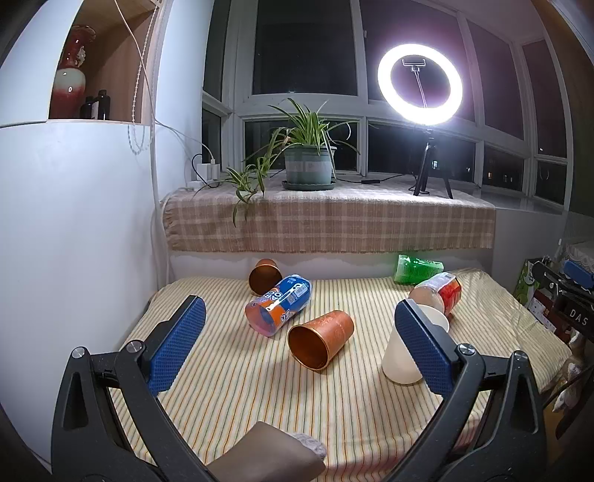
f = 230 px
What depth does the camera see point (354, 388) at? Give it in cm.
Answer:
The distance between the lens and point (354, 388) is 24.2cm.
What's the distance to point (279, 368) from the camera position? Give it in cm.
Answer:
Point (279, 368) lies at roughly 27.9cm from the camera.
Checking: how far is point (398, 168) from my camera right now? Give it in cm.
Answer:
The range from the camera to point (398, 168) is 118.7cm.
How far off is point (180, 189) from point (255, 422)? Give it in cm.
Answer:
The actual distance between point (255, 422) and point (180, 189) is close to 58.6cm.
